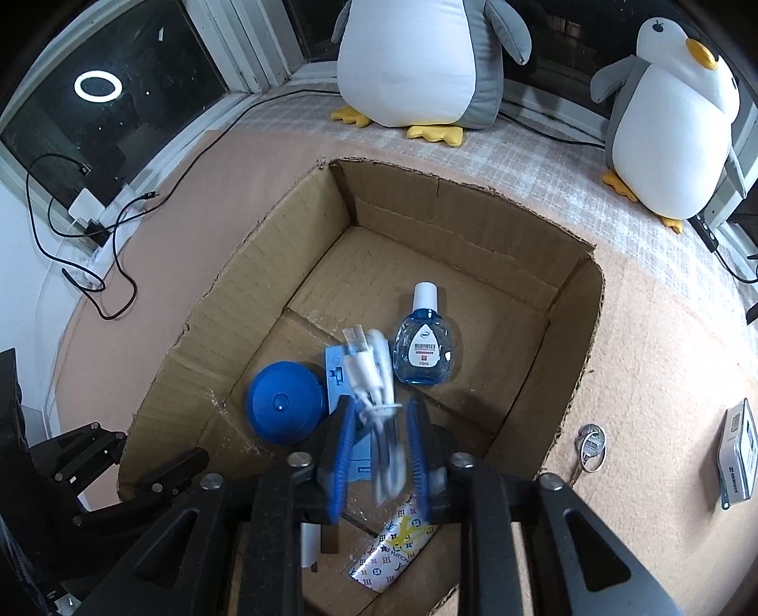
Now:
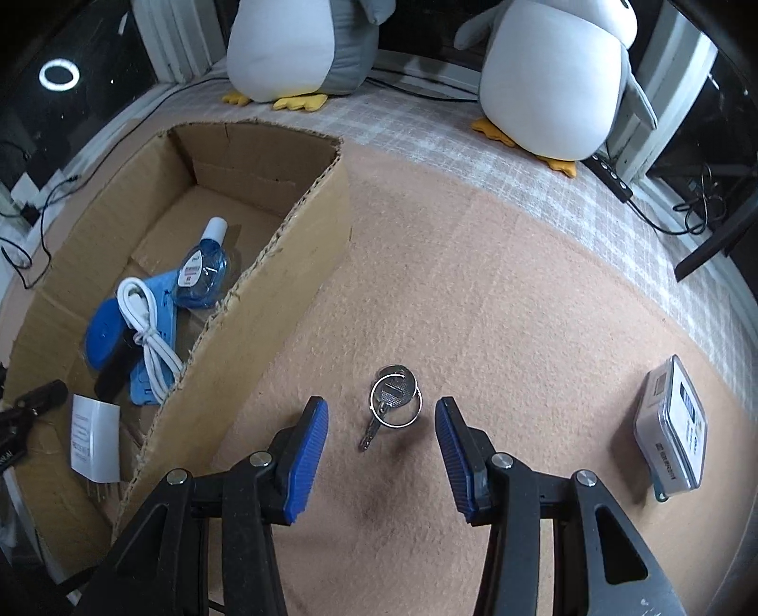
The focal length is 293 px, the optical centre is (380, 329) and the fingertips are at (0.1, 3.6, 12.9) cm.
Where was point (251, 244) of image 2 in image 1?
[464, 312]
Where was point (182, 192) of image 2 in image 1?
[341, 233]
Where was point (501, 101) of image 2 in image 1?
[633, 162]
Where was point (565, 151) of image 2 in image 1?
[679, 212]
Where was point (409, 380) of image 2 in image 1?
[601, 435]
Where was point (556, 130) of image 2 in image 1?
[676, 196]
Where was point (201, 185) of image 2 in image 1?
[364, 227]
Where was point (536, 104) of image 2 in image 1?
[666, 173]
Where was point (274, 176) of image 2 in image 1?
[490, 246]
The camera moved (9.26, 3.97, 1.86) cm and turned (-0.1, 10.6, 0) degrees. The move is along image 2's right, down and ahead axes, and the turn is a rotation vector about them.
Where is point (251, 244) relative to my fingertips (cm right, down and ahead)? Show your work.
Match in image 1: (464, 312)
Lens distortion: too large to triangulate
Estimated depth ≈ 15.4 cm
Right of the camera ≈ -7.5 cm
Down from the camera ≈ -5.0 cm
Offset = (right, down, depth) - fingertips = (-7.5, -5.0, 15.4) - (0.1, 3.6, 12.9) = (-7.6, -8.6, 2.5) cm
Between the fingers? no
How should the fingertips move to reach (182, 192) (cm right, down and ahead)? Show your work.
Match in image 1: (341, 233)
Lens distortion: too large to triangulate
Estimated depth ≈ 17.5 cm
Right of the camera ≈ -15.8 cm
Down from the camera ≈ -10.9 cm
Offset = (right, down, depth) - fingertips = (-15.8, -10.9, 17.5) - (0.1, 3.6, 12.9) = (-15.9, -14.5, 4.6) cm
Between the fingers? no
